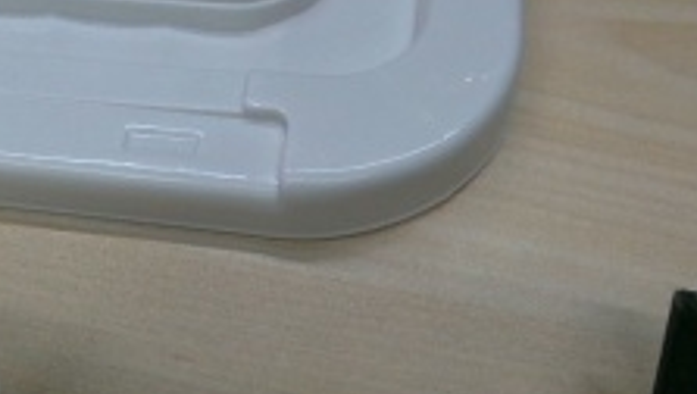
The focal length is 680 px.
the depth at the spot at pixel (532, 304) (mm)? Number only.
109

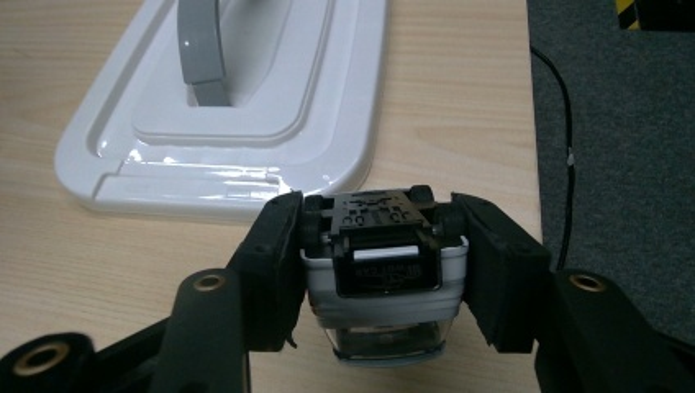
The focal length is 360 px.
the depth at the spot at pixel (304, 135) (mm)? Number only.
180

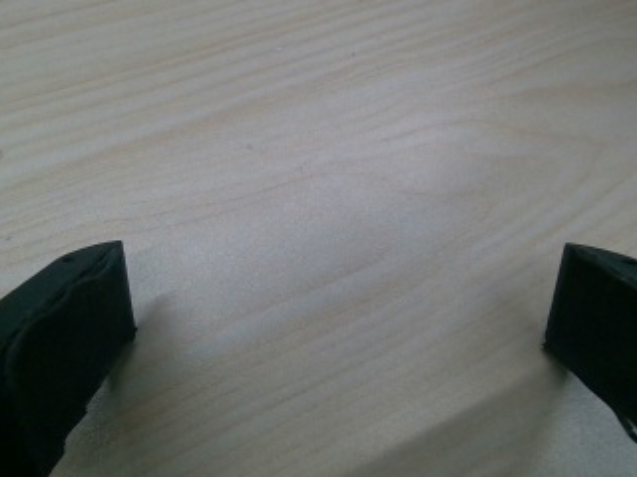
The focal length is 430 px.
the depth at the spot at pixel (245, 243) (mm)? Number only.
106

